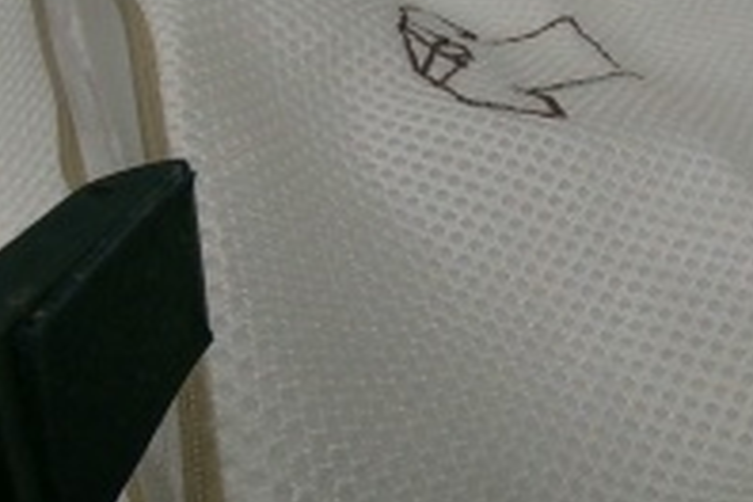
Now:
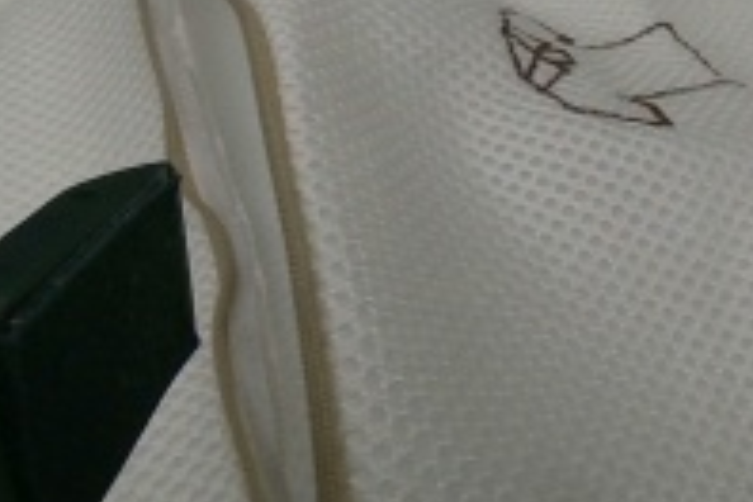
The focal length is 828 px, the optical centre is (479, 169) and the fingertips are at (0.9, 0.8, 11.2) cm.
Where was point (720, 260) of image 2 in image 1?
[610, 246]
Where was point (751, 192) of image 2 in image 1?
[640, 179]
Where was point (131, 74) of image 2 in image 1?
[26, 76]
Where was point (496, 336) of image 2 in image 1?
[380, 325]
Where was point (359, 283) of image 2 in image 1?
[234, 276]
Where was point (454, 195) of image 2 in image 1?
[343, 189]
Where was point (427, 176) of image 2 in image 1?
[316, 170]
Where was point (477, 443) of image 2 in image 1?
[353, 430]
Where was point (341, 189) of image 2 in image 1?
[220, 184]
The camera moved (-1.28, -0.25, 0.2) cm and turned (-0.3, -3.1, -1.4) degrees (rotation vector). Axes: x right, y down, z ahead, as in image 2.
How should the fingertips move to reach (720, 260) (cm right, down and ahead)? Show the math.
Same point in image 1: (610, 246)
Lens distortion: small
Corrected for the turn = (610, 246) rotated by (0.3, 3.1, 1.4) degrees = (654, 246)
Shift in x = 654 - 720 = -66 px
Pixels from centre = 654 - 479 = 175 px
Depth = (focal length * move right - pixels from centre * move ahead) / shift = (828 * (-1.28) - 175 * 0.2) / (-66) = (-1059.84 - 35) / (-66) = -1094.84 / (-66) = 16.6 cm
Right of the camera = (x - centre x) * depth / focal length = (720 - 479) * 16.6 / 828 = 4.8 cm
Down from the camera = (y - centre y) * depth / focal length = (260 - 169) * 16.6 / 828 = 1.8 cm
From the fingertips = (right, down, depth) - fingertips = (4.8, 1.8, 16.6) - (0.9, 0.8, 11.2) = (3.9, 1.0, 5.4) cm
Between the fingers? no
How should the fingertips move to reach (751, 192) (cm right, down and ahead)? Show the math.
Same point in image 1: (640, 179)
Lens distortion: small
Corrected for the turn = (640, 179) rotated by (0.3, 3.1, 1.4) degrees = (687, 179)
Shift in x = 687 - 751 = -64 px
Pixels from centre = 687 - 479 = 208 px
Depth = (focal length * move right - pixels from centre * move ahead) / shift = (828 * (-1.28) - 208 * 0.2) / (-64) = (-1059.84 - 41.6) / (-64) = -1101.44 / (-64) = 17.2 cm
Right of the camera = (x - centre x) * depth / focal length = (751 - 479) * 17.2 / 828 = 5.7 cm
Down from the camera = (y - centre y) * depth / focal length = (192 - 169) * 17.2 / 828 = 0.5 cm
From the fingertips = (right, down, depth) - fingertips = (5.7, 0.5, 17.2) - (0.9, 0.8, 11.2) = (4.8, -0.3, 6.0) cm
Between the fingers? no
